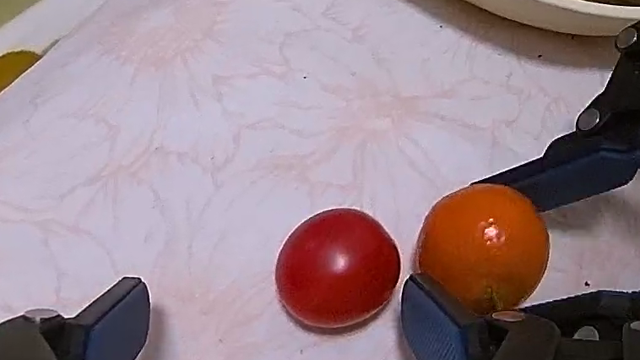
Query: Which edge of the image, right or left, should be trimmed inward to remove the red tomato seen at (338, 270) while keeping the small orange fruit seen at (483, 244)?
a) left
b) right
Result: a
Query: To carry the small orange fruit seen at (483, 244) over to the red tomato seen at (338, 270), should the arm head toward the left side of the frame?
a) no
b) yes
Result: b
